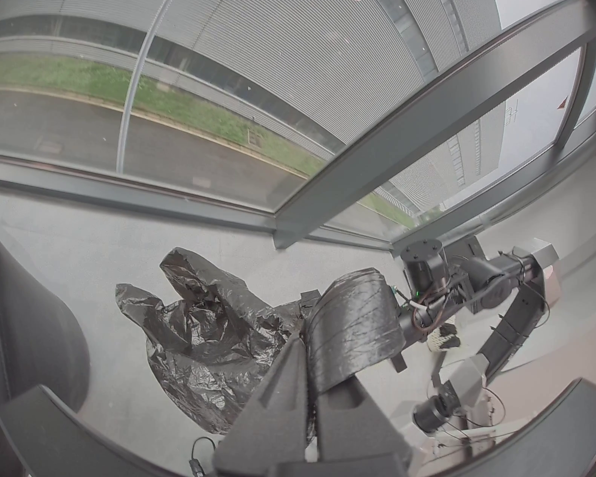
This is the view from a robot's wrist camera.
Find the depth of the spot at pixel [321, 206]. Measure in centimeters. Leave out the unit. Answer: 70.7
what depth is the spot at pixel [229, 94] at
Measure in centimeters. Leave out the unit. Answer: 40.0
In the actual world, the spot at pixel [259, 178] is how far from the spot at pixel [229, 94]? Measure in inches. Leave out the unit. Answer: 12.8
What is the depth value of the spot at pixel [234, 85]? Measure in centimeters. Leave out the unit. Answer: 38.0
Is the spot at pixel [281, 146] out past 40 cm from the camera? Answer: Yes
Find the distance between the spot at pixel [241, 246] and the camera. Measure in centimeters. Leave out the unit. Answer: 75.2
